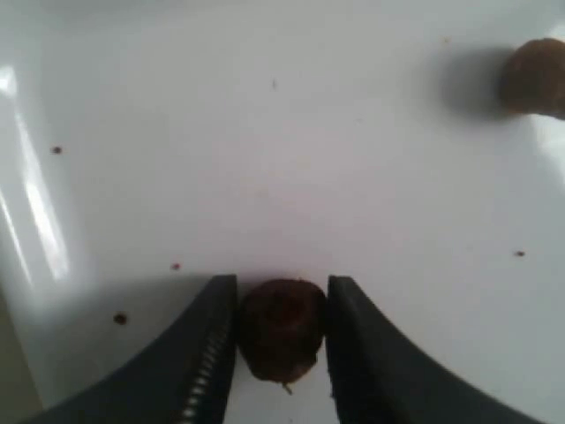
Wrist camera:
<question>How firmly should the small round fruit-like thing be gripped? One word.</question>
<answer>Gently</answer>
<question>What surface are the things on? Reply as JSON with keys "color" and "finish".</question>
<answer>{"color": "white", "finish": "glossy"}</answer>
<question>Say the depth of the spot at (282, 332).</question>
<answer>10.5 centimeters</answer>
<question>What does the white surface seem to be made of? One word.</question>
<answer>Plastic</answer>
